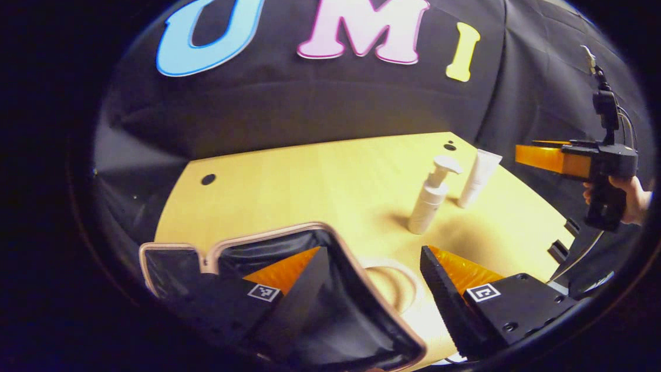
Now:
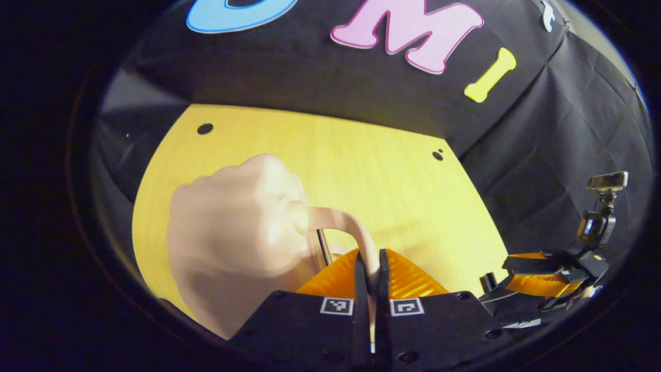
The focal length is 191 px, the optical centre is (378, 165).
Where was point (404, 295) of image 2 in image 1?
on the gripper
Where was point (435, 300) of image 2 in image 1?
on the gripper
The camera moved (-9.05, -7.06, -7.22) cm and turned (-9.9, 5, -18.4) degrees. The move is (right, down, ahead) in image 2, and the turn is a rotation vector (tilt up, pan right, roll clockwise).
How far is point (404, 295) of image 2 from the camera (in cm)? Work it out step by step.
Same point in image 1: it moves with the camera, so can't triangulate
Depth ≈ 7.5 cm
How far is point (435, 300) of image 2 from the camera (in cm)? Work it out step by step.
Same point in image 1: it moves with the camera, so can't triangulate
Depth ≈ 6.3 cm
